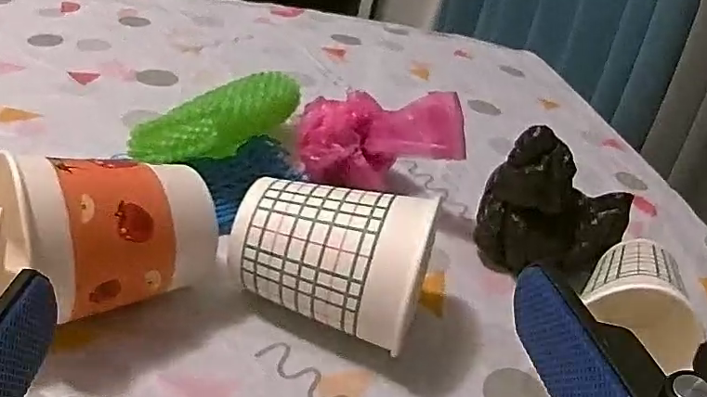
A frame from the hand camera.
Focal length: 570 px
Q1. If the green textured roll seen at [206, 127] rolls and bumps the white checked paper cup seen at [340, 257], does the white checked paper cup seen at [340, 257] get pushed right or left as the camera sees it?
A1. Right.

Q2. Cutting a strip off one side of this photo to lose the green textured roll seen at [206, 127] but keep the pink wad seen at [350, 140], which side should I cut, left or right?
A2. Left.

